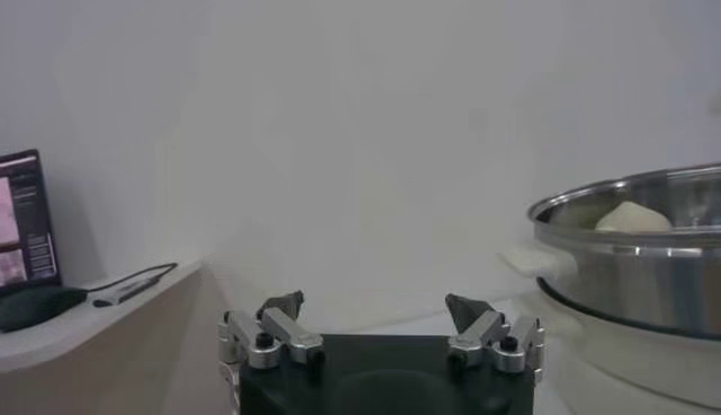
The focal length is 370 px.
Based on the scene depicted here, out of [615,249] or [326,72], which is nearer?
[615,249]

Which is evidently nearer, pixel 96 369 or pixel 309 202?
pixel 309 202

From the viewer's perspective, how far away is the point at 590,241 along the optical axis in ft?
0.961

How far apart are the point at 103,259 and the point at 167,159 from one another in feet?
0.797

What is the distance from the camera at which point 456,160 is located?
672 mm

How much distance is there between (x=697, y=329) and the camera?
0.819 ft

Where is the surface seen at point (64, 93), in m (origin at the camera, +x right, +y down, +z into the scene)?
(-0.554, -0.215, 0.683)

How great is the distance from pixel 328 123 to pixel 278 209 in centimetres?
18.3

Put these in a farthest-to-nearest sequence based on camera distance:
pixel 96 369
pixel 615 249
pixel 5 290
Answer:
pixel 96 369
pixel 5 290
pixel 615 249

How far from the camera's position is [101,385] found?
760 mm

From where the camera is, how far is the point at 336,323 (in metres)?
0.718

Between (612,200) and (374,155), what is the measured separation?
37.3 cm

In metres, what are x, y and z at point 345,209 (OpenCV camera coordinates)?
(-0.031, 0.000, 0.690)

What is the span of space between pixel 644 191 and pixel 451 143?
0.304 m

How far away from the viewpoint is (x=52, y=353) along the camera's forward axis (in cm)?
38.6

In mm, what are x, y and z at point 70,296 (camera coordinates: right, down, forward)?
(-412, 123, 518)

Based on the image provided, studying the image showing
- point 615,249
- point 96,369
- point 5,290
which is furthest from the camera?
point 96,369

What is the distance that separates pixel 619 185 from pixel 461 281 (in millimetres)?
323

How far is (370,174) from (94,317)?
0.458 metres

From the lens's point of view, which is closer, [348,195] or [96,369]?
[348,195]

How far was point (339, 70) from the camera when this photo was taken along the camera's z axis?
2.168 ft

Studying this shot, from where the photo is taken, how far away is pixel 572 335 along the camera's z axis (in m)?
0.330

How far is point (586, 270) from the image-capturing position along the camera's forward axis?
0.303m
